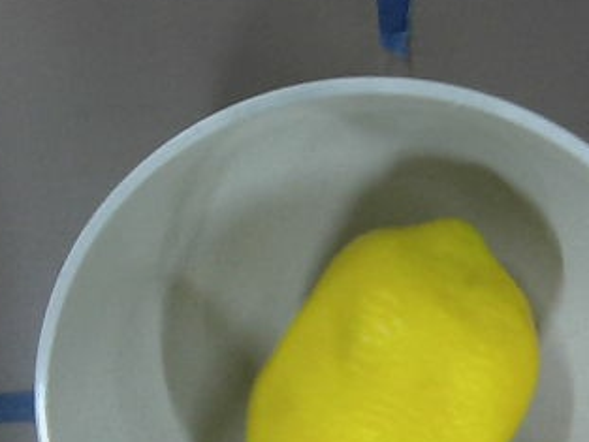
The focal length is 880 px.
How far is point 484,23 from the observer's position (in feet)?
0.78

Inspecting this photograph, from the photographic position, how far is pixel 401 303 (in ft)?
0.68

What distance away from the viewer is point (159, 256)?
230 mm

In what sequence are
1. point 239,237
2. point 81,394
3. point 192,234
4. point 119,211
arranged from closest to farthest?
1. point 119,211
2. point 81,394
3. point 192,234
4. point 239,237

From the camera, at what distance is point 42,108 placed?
0.857ft

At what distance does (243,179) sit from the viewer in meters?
0.24

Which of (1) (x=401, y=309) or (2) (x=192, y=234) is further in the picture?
(2) (x=192, y=234)

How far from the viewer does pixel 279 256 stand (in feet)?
0.86

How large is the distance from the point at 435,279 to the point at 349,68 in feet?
0.23

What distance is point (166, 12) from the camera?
24.9 cm

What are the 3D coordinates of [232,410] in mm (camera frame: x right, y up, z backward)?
(-19, -57, -269)

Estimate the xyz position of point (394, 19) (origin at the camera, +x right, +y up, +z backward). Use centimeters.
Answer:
(2.8, 5.6, -24.1)

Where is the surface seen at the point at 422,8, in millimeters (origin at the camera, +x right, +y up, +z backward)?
(36, 59, -240)

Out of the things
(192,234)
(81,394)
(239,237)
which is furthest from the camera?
(239,237)

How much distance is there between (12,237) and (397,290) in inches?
5.07

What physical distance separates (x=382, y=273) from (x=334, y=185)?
0.05m

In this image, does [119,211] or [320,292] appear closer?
[119,211]

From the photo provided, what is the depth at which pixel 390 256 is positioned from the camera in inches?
8.33

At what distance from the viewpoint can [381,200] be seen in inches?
10.01

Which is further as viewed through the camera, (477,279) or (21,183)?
(21,183)

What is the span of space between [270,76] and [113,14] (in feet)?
0.16

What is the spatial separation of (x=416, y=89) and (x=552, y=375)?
0.358ft

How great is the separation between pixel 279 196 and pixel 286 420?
0.07m
